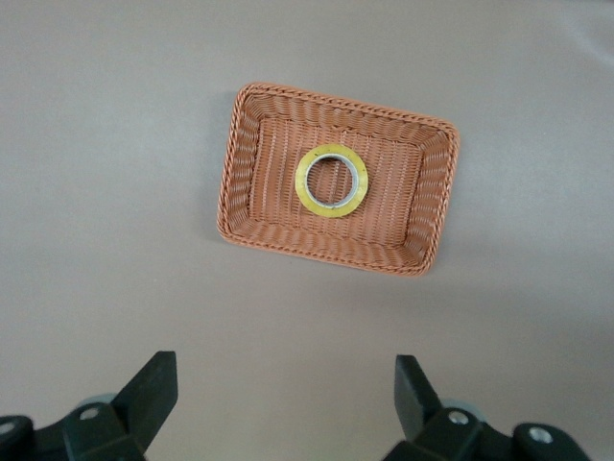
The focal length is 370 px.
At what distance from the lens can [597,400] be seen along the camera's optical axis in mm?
678

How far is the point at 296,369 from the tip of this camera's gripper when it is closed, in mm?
534

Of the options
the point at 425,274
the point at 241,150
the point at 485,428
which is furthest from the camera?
the point at 425,274

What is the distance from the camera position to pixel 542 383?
673 millimetres

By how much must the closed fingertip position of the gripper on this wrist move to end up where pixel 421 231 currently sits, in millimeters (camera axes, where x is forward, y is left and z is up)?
(434, -190, 67)

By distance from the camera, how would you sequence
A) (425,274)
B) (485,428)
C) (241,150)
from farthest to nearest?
(425,274)
(241,150)
(485,428)

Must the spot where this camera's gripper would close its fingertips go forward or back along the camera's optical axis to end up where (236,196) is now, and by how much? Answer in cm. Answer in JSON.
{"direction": "forward", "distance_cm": 42.9}

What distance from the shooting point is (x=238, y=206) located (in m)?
0.601

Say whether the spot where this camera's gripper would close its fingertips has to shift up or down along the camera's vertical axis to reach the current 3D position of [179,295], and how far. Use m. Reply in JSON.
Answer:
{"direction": "down", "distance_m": 0.044}

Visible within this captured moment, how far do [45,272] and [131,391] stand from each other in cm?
65.8

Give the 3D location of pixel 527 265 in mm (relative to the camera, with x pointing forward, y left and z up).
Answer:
(646, -380, -54)

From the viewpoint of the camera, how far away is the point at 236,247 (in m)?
0.639

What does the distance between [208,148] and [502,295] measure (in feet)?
1.861

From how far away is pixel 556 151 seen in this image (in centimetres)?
62.2

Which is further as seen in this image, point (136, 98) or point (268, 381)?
point (268, 381)

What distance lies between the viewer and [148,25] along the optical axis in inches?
23.31

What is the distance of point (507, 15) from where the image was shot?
0.596 m

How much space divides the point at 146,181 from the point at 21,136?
21.6cm

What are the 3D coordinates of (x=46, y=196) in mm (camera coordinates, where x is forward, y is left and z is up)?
(624, 446, 65)

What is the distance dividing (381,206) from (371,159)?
0.258ft

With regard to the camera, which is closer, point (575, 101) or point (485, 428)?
point (485, 428)

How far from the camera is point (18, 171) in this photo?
61.8 cm

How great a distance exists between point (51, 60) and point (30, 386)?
0.567 meters

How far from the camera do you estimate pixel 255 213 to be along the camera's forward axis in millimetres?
629

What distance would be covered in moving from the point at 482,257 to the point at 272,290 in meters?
0.368

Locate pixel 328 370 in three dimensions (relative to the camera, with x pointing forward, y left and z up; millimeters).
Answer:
(668, -33, -244)
